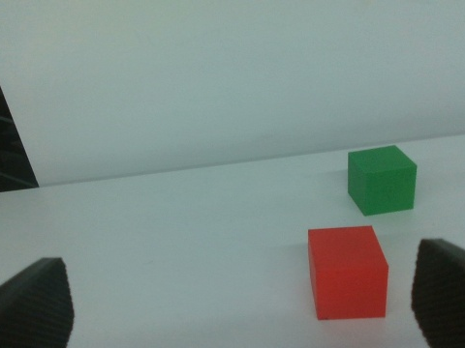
in the photo, which way should the gripper shift sideways to get in line with the green cube located at (382, 179)?

right

Up or down in the image: which way must the red cube located at (348, 273) move to reach the green cube located at (382, 179)?

up

Holding the gripper in place, does the red cube located at (348, 273) have to shift left to align with it horizontally? Yes or no?

yes

